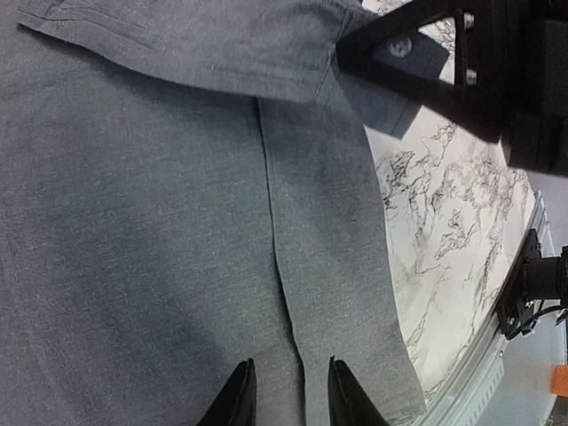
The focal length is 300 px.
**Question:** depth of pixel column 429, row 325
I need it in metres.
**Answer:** 0.241

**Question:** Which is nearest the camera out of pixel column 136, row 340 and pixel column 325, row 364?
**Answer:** pixel column 136, row 340

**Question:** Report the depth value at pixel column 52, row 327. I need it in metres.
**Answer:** 0.121

